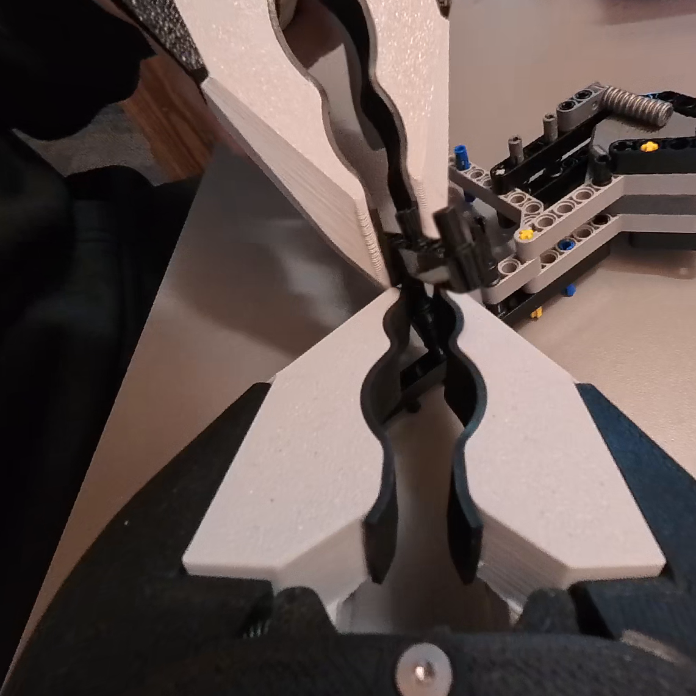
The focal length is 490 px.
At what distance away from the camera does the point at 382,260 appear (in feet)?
0.42

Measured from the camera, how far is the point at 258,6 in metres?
0.12

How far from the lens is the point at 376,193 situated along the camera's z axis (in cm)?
22.0

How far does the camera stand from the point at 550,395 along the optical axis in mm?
87

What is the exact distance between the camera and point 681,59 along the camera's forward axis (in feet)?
0.68

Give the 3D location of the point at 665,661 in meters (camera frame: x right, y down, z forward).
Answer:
(0.033, 0.032, 0.047)

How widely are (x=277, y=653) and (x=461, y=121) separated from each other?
0.23 meters

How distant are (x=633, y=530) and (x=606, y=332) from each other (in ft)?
0.38

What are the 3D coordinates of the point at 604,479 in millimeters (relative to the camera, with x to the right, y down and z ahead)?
(40, 20, 71)

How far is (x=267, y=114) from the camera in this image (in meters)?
0.12

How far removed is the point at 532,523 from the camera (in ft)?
0.22

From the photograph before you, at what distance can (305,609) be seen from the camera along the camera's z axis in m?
0.06

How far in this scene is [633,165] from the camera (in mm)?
138

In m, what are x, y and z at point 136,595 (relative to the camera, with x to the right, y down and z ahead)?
(-0.025, 0.030, 0.066)
